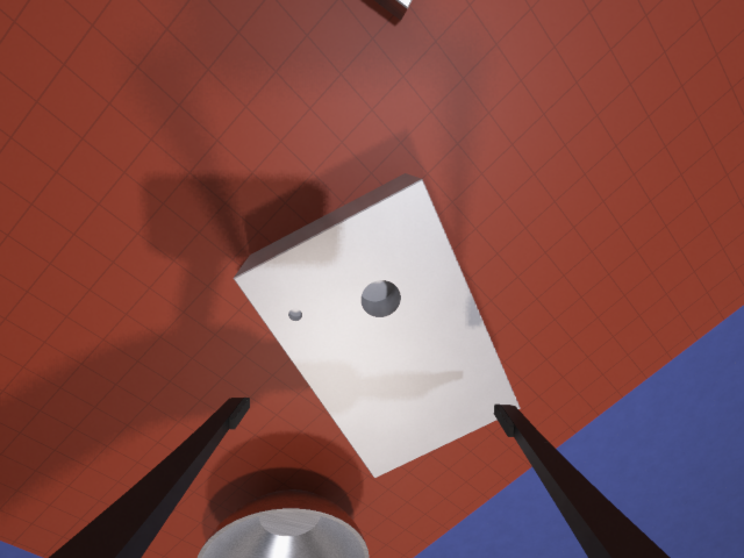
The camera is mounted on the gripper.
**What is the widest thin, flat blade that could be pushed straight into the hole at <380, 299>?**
1.7 cm

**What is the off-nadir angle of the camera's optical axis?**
21 deg

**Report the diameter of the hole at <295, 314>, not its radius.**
0.6 cm

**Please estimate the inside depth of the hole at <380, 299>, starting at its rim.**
1.7 cm

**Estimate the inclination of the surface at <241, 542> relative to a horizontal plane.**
43 deg

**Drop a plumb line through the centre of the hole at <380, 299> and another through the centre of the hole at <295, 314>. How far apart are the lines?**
3.5 cm

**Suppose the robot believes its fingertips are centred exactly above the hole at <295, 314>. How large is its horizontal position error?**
3.8 cm

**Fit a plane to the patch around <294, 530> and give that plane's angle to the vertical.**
88 deg

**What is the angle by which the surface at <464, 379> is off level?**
0 deg

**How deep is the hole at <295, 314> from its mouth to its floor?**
0.4 cm

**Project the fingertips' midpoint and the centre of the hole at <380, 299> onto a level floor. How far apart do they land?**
3.2 cm

